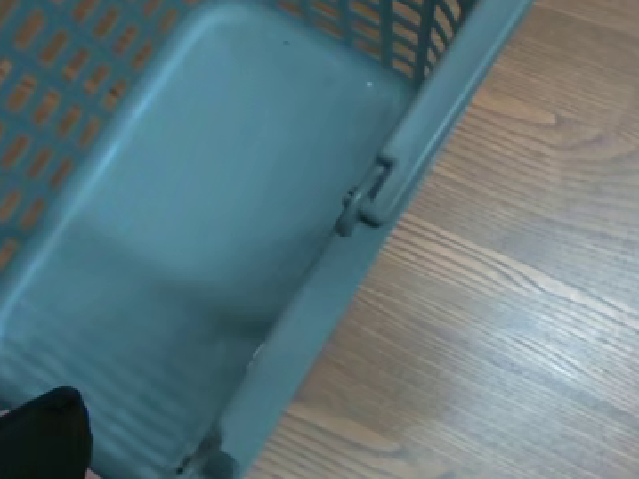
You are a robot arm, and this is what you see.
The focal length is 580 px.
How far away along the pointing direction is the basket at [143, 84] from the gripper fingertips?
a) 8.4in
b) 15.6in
b) 15.6in
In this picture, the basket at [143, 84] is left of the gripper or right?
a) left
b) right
a) left
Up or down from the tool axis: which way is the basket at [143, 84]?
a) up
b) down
b) down
